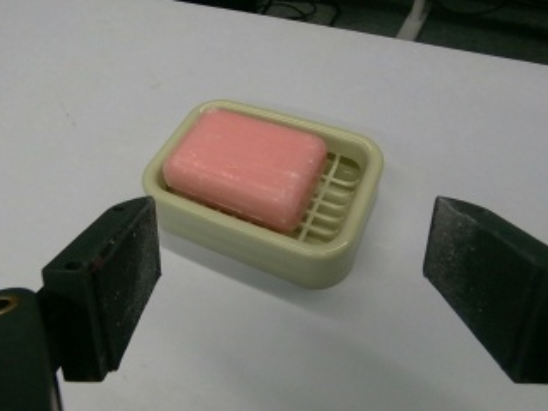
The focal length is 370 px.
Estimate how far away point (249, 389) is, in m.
0.17
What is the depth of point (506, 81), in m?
0.27
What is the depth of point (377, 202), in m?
0.22
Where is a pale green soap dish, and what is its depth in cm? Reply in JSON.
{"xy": [309, 256], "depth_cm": 17.3}
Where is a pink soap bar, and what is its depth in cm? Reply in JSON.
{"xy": [245, 163], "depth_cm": 18.9}
